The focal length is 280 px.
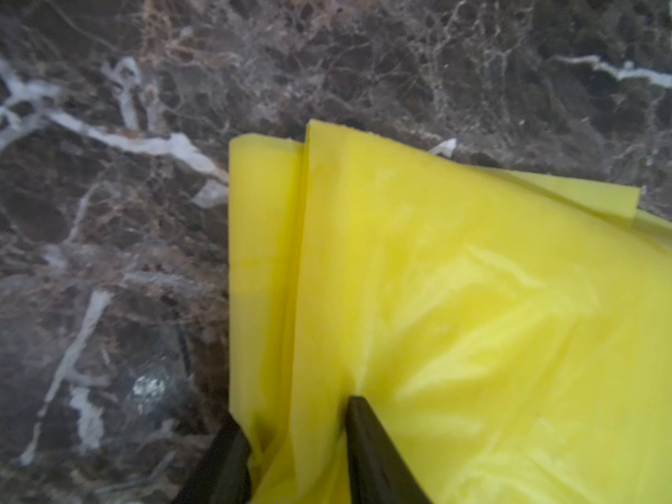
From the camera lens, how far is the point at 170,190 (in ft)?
0.263

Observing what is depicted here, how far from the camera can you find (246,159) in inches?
3.33

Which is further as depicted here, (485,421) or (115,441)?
(485,421)

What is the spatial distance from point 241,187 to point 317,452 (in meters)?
0.075

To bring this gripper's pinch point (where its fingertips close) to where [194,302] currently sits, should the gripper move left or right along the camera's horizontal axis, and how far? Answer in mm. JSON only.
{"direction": "left", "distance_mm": 33}

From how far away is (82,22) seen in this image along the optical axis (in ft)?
0.234

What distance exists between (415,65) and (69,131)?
0.110 m

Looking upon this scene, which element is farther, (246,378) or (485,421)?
(485,421)

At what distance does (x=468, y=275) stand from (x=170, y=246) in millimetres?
97

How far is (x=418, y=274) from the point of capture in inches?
3.81

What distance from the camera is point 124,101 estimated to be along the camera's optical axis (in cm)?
7.5

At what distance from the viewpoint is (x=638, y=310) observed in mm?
117

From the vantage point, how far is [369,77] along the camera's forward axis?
96 mm

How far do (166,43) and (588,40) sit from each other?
0.503 feet

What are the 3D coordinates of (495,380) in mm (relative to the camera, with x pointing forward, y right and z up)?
(101, 52, -40)

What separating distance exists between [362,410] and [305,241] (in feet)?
0.164

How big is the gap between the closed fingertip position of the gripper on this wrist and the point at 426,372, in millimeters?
42

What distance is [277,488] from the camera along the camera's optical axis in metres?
0.074

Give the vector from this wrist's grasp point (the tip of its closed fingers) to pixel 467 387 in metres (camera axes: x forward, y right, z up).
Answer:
(0.004, 0.054, 0.008)

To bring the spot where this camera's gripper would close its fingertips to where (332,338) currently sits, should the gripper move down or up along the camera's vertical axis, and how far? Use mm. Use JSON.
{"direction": "up", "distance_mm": 26}

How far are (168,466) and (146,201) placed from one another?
77 millimetres

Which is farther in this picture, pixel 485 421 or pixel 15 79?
pixel 485 421

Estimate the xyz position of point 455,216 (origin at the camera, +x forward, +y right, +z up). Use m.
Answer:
(0.102, 0.040, 0.011)

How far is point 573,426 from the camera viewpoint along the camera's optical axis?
10.7cm

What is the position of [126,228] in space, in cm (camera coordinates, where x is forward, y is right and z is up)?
(7.7, -6.2, 0.7)
